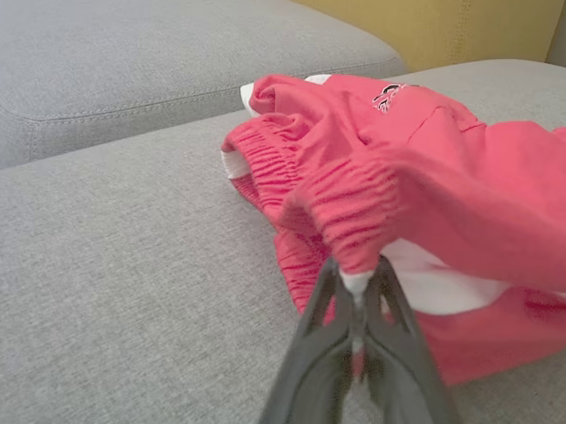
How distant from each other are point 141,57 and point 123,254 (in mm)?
394

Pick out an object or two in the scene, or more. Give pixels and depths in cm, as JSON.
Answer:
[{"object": "grey fabric sofa", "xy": [136, 39], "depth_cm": 58.4}]

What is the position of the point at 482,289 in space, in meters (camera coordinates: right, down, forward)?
(0.063, 0.025, 0.133)

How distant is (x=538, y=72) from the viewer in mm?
520

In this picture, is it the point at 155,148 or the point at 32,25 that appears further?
the point at 32,25

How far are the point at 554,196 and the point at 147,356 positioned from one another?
19.9 cm

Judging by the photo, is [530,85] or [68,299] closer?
[68,299]

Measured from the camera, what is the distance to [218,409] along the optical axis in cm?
15.1

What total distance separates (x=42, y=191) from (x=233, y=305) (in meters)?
0.15

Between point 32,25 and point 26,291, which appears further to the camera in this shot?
point 32,25

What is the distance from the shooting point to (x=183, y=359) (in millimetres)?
168

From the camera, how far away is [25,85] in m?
0.51

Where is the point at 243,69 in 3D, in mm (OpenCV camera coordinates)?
(-46, -173, 565)

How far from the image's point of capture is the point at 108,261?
21.5 cm

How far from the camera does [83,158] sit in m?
0.32

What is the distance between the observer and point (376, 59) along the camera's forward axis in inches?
26.10

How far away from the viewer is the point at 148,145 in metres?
0.33

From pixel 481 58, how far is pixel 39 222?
2.263 feet
